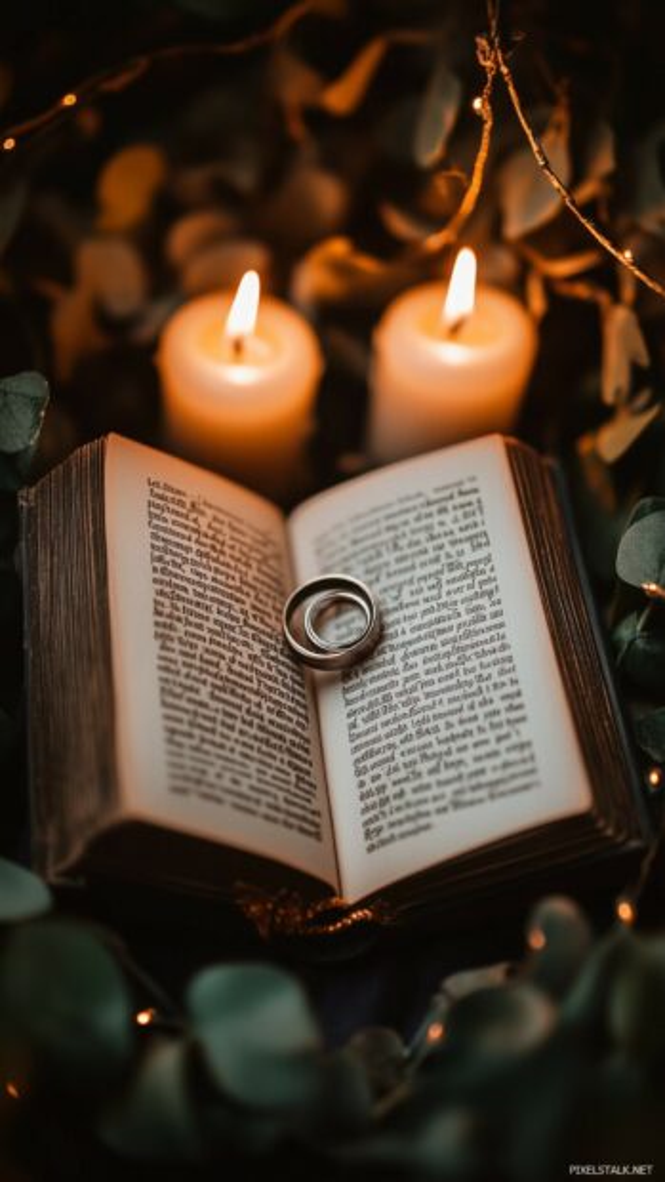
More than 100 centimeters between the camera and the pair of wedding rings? nope
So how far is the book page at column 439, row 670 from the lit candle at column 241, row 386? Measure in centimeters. Straight line: 9.8 centimeters.
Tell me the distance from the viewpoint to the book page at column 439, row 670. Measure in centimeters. That's 42.8 centimeters.
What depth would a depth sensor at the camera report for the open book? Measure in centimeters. About 43.1 centimeters.
